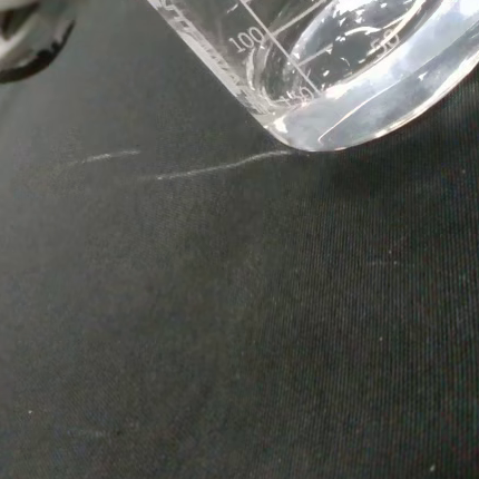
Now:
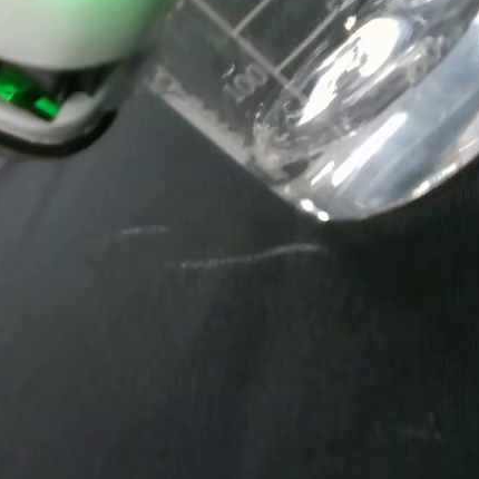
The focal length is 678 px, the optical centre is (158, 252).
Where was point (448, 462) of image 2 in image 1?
[405, 280]
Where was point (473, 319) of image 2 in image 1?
[425, 186]
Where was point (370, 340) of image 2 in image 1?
[341, 211]
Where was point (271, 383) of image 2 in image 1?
[253, 253]
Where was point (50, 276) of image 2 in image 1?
[7, 202]
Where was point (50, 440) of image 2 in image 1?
[26, 329]
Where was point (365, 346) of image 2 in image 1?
[337, 216]
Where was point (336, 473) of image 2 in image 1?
[314, 303]
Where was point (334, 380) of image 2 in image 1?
[310, 242]
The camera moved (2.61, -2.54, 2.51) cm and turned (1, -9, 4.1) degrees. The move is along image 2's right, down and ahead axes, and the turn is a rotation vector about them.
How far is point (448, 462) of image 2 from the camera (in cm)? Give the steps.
Same point in image 1: (405, 280)
Lens distortion: small
Corrected for the turn = (405, 280) rotated by (-1, 9, -4.1) degrees = (536, 271)
Shift in y = 271 - 462 = -191 px
Pixels from centre = 271 - 252 = 19 px
Depth = (focal length · move down - pixels from centre · move ahead) / shift = (678 · (-2.54) - 19 · 2.51) / (-191) = (-1722.12 - 47.69) / (-191) = -1769.81 / (-191) = 9.3 cm
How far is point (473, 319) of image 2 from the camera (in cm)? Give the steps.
Same point in image 1: (425, 186)
Lens distortion: small
Corrected for the turn = (425, 186) rotated by (-1, 9, -4.1) degrees = (551, 169)
Shift in y = 169 - 319 = -150 px
Pixels from centre = 169 - 252 = -83 px
Depth = (focal length · move down - pixels from centre · move ahead) / shift = (678 · (-2.54) - (-83) · 2.51) / (-150) = (-1722.12 - (-208.33)) / (-150) = -1513.79 / (-150) = 10.1 cm
